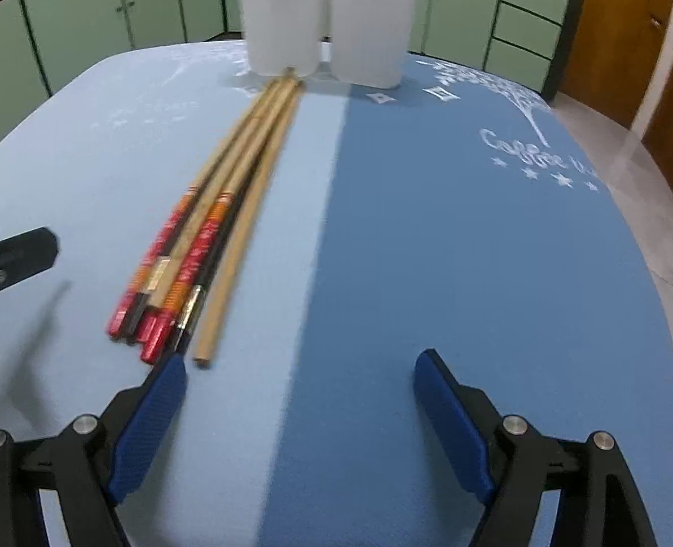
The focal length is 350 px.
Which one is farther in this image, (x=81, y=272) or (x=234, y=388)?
(x=81, y=272)

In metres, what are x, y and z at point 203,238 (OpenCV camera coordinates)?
(-0.059, -0.016, 0.145)

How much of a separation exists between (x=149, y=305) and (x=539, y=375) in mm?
164

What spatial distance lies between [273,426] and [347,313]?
52 millimetres

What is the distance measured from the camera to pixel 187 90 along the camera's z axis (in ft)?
0.82

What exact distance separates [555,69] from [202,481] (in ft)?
7.30

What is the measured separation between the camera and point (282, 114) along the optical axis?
0.22m

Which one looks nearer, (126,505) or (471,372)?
(126,505)

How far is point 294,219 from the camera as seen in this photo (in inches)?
6.45

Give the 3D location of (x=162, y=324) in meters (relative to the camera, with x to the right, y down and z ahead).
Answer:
(-0.066, 0.020, 0.120)

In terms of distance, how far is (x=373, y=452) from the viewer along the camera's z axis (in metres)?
0.10

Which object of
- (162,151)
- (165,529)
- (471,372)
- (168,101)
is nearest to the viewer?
(165,529)

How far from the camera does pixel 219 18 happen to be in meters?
1.71

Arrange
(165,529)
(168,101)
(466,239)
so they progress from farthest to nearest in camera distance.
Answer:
1. (168,101)
2. (466,239)
3. (165,529)

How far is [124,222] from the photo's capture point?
0.509 ft

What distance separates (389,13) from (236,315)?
9.61 inches

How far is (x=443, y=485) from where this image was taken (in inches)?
3.88

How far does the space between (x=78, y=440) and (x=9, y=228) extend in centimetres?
18.7

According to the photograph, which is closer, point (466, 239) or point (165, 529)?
point (165, 529)

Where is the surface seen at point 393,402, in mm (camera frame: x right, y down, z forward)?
(21, 46, 116)

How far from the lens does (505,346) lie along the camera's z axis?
0.13 metres

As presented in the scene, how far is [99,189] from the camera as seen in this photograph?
0.555 ft

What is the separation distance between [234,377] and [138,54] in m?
0.44
